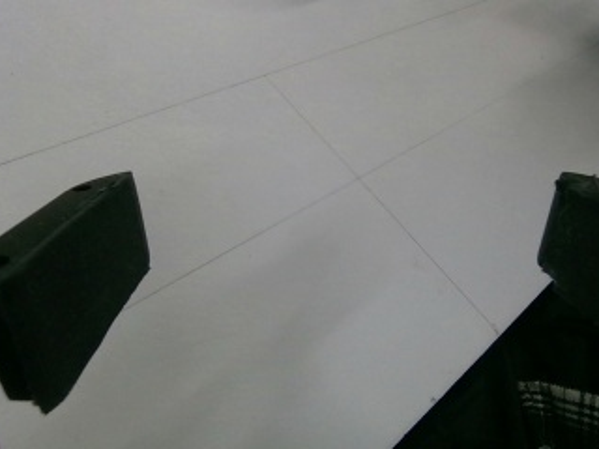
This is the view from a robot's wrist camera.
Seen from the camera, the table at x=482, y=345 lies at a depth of 19 cm.
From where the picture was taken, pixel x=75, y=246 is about 7 cm away.
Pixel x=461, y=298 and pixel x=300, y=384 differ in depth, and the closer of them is pixel x=300, y=384.
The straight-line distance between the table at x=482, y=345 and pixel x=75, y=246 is 18 cm.
